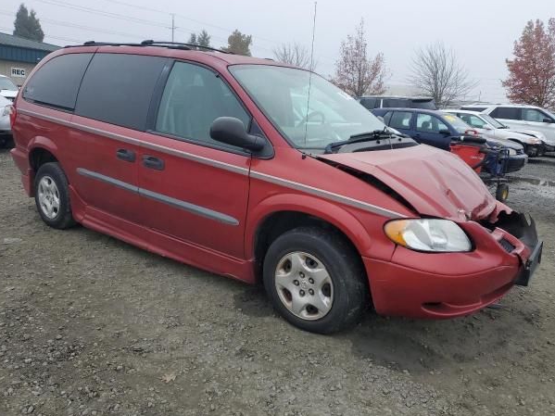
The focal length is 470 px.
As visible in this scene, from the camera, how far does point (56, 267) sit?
150 inches

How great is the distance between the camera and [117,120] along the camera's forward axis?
3862mm

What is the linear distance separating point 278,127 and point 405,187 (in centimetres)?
95

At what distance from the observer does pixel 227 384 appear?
252 cm

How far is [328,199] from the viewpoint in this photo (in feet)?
9.23

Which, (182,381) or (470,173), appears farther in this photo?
(470,173)

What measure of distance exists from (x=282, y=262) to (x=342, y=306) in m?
0.49

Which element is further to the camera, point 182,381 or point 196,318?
point 196,318

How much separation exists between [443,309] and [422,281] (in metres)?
0.28

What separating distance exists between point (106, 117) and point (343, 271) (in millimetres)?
2453

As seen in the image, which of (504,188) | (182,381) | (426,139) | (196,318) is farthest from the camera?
(426,139)

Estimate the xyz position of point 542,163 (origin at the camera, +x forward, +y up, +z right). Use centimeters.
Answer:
(1459, 137, 816)

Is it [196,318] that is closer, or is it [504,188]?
[196,318]

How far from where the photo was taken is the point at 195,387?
247cm

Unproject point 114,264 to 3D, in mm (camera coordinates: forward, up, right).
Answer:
(3936, -473, -1366)

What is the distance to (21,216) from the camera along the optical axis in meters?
5.10

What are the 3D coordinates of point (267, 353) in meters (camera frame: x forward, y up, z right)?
(2.79, -0.86, -0.06)

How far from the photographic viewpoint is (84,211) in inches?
172

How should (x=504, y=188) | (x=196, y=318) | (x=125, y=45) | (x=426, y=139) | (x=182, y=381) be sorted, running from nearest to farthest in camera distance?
(x=182, y=381)
(x=196, y=318)
(x=125, y=45)
(x=504, y=188)
(x=426, y=139)

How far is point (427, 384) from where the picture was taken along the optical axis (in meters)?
2.60

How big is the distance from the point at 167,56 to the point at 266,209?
1.63 metres

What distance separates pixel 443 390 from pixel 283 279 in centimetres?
112

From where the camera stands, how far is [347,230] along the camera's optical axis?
2730mm
